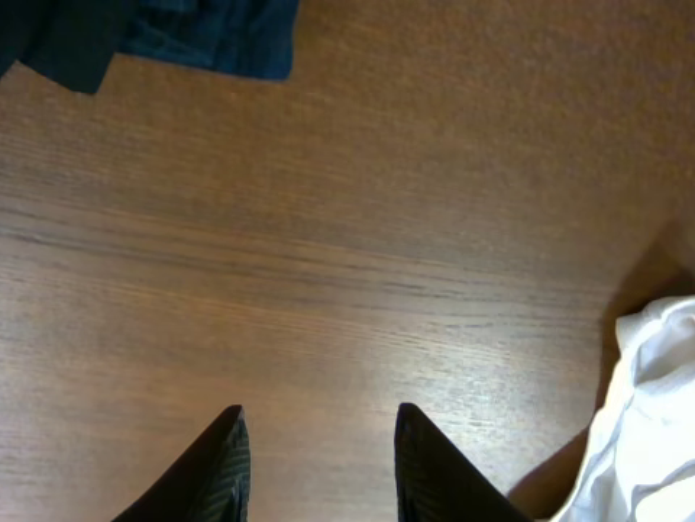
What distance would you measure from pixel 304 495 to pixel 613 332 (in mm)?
205

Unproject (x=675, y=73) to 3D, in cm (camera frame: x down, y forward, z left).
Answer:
(-8.5, 21.8, -14.8)

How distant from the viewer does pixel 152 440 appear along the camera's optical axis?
0.252 meters

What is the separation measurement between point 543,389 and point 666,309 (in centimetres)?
7.8

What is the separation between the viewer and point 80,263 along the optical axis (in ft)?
0.684

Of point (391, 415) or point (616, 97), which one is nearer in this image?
point (616, 97)

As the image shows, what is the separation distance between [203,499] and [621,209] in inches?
9.65

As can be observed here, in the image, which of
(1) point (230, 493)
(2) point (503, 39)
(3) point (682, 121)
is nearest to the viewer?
(1) point (230, 493)

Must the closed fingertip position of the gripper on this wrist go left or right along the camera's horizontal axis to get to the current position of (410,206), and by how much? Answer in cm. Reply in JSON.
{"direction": "right", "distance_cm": 3.5}

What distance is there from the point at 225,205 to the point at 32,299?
102mm

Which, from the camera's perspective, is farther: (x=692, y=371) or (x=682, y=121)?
(x=692, y=371)

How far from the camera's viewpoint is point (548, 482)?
313 mm

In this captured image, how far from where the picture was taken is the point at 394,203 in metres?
0.221

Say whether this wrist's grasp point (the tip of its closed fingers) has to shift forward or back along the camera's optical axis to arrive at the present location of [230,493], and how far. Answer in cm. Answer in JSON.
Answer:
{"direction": "back", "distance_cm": 1.8}

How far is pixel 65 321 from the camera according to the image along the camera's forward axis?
0.218 m

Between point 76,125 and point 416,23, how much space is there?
145 millimetres

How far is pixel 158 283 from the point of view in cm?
21.8

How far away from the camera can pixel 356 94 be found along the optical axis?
0.200 metres

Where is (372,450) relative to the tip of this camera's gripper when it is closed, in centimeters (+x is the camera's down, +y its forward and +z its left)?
(7.8, 18.4, -2.0)

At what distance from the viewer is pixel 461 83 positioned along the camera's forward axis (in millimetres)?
205

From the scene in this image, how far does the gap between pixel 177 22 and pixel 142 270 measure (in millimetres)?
113

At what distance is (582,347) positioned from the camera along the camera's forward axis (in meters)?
0.272

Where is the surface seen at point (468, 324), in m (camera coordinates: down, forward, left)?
(0.034, 0.254, -0.064)

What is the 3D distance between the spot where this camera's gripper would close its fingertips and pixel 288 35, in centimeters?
12.7

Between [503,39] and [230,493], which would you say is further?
[503,39]

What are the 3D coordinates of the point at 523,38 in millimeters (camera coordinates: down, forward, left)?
(-94, 202, -74)

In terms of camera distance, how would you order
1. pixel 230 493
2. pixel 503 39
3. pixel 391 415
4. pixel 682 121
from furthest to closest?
pixel 391 415 → pixel 682 121 → pixel 503 39 → pixel 230 493
